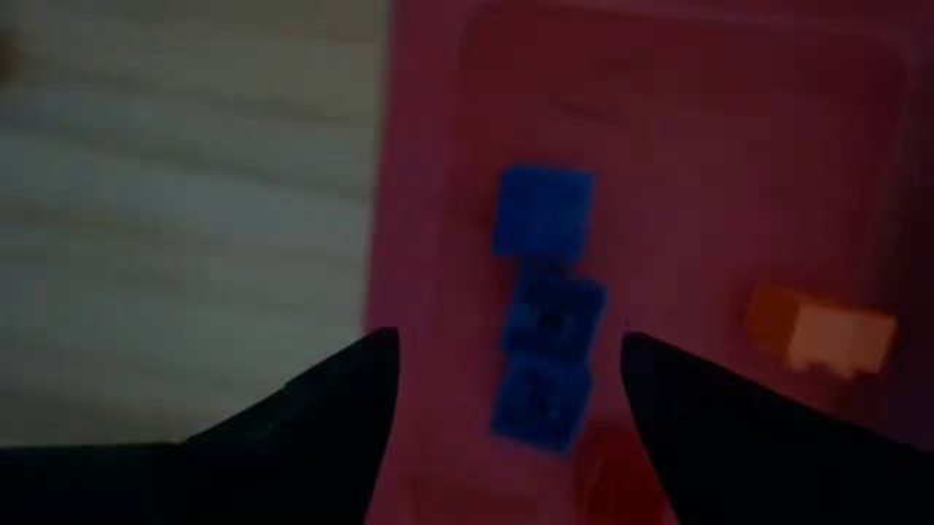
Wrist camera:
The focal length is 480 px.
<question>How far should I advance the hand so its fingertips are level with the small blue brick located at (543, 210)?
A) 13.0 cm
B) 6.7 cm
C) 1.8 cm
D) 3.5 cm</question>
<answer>B</answer>
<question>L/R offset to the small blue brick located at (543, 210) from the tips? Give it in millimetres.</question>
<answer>15 mm to the right</answer>
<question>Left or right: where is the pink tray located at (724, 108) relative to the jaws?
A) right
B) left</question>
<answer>A</answer>
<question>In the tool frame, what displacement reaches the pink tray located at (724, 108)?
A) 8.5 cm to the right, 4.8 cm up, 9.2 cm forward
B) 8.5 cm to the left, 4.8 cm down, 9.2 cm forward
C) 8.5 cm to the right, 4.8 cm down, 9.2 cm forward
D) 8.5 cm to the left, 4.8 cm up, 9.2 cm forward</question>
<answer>A</answer>
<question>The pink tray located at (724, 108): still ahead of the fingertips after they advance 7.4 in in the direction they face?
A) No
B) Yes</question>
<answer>A</answer>
